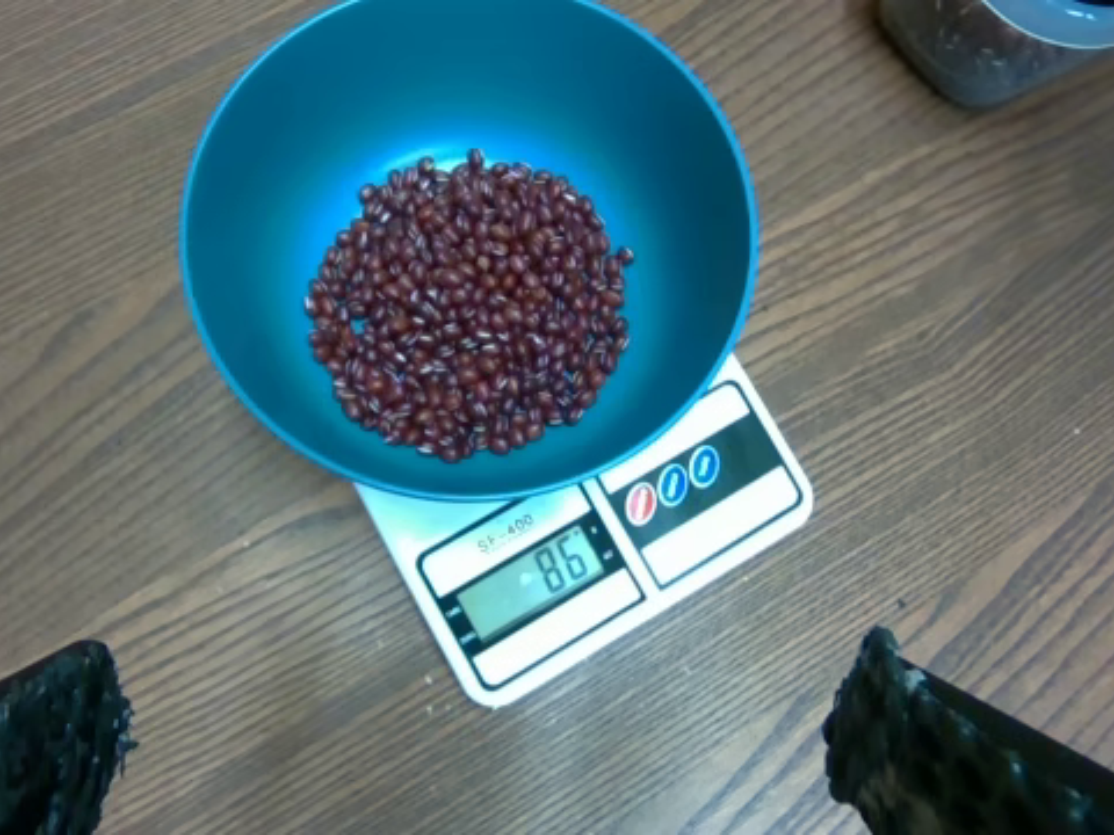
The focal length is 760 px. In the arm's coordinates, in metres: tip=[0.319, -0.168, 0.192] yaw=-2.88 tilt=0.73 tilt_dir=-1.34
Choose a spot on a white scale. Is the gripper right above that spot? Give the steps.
White scale: pixel (539, 571)
Spot straight below the gripper: (473, 652)
Error right in the picture ≈ 0.024 m
Error up in the picture ≈ 0.029 m
Picture right, in the arm's axes = (cos(yaw), sin(yaw)) = (cos(-2.88), sin(-2.88)) = (-0.966, -0.259)
Picture up, in the arm's axes = (-sin(yaw), cos(yaw)) = (0.259, -0.966)
Move = error right * picture right + error up * picture up = 0.024 * (-0.966, -0.259) + 0.029 * (0.259, -0.966) = (-0.016, -0.034) m
Goal = tip + move = (0.319, -0.168) + (-0.016, -0.034) = (0.303, -0.202) m
Length of the move = sqrt((-0.016)^2 + (-0.034)^2) = 0.038 m
Lined up (within 0.02 m)? 0.038 >= 0.02, so no
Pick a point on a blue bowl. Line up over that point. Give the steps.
Blue bowl: pixel (532, 80)
Spot straight below the gripper: (473, 652)
Error right in the picture ≈ 0.017 m
Error up in the picture ≈ 0.196 m
Picture right, in the arm's axes = (cos(yaw), sin(yaw)) = (cos(-2.88), sin(-2.88)) = (-0.966, -0.259)
Picture up, in the arm's axes = (-sin(yaw), cos(yaw)) = (0.259, -0.966)
Move = error right * picture right + error up * picture up = 0.017 * (-0.966, -0.259) + 0.196 * (0.259, -0.966) = (0.034, -0.194) m
Goal = tip + move = (0.319, -0.168) + (0.034, -0.194) = (0.353, -0.362) m
Length of the move = sqrt(0.034^2 + (-0.194)^2) = 0.197 m
Lined up already (within 0.02 m)? 0.197 >= 0.02, so no
